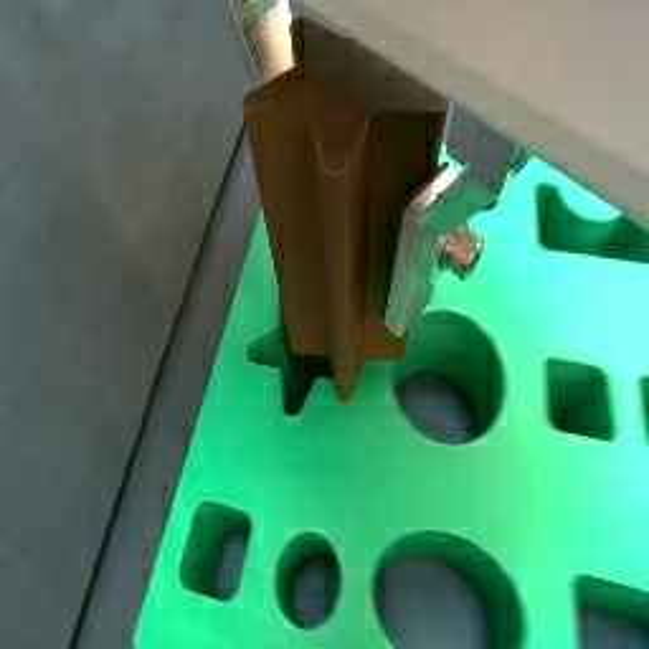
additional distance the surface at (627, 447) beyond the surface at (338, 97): 0.057 m
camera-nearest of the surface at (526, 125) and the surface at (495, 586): The surface at (526, 125)
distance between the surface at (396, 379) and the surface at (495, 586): 0.090 m
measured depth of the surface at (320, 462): 0.173 m
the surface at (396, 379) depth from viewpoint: 0.223 m
